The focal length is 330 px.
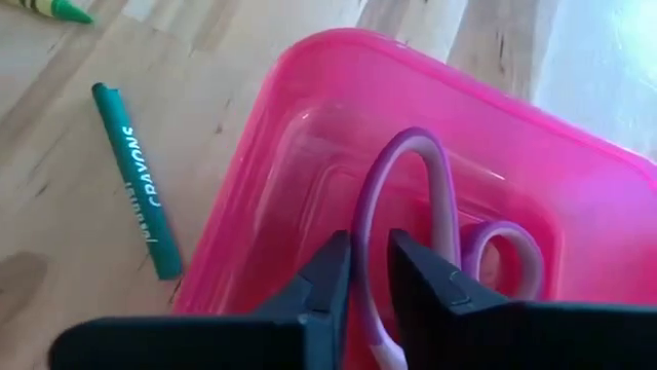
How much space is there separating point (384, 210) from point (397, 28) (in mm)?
84

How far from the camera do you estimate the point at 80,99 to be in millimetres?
121

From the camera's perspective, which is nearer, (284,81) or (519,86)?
(284,81)

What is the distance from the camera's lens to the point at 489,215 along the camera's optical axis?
135mm

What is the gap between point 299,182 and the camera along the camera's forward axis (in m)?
0.127

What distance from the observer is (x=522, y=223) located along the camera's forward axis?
5.40 inches

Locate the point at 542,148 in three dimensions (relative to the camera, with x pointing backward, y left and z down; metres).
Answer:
(-0.139, -0.088, -0.017)

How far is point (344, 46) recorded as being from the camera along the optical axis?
13.8 centimetres

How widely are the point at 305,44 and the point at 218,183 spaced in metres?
0.066

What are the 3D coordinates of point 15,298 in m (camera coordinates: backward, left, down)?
(-0.104, 0.101, 0.035)

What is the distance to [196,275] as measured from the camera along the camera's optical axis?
11.4 cm

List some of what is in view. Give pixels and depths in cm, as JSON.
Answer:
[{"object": "green crayon", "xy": [137, 180], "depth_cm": 11.3}]

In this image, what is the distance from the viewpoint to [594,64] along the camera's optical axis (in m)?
0.164

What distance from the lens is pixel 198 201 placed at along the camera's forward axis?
119 millimetres

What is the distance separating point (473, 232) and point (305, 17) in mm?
113

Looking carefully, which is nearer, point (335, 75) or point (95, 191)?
point (95, 191)

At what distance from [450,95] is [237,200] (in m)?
0.095
